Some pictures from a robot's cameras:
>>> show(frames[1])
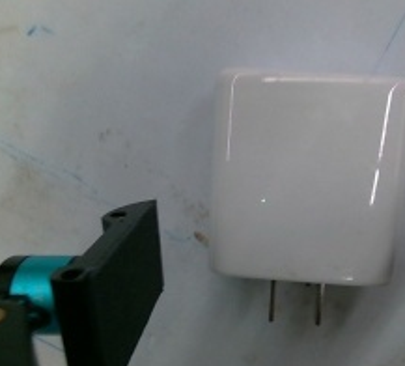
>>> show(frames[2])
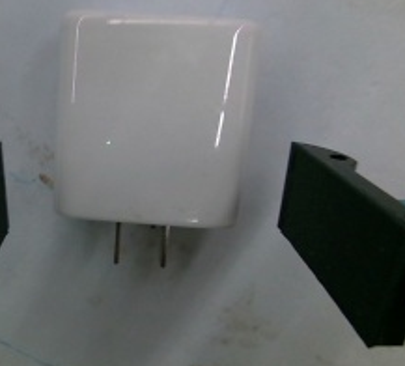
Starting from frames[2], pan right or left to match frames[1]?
Left
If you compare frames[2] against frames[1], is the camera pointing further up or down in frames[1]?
Up
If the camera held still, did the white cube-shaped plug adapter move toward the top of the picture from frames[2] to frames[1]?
No
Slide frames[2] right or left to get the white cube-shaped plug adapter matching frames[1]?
Right
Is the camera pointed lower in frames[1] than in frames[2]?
No
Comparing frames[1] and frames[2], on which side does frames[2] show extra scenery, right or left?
Right
